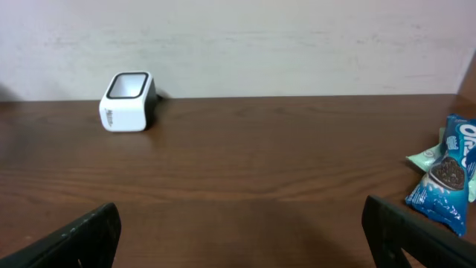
In the pointing direction, the distance still to close between the jaws and the blue packet at (436, 198) is 15.3 cm.
Depth-wise, along the approach, the white barcode scanner lies in front of the fingers by 36.2 cm.
From the lens, the pale green wipes packet at (424, 159) is about 34.3 cm away.
For alignment with the white barcode scanner, the direction of travel is left.
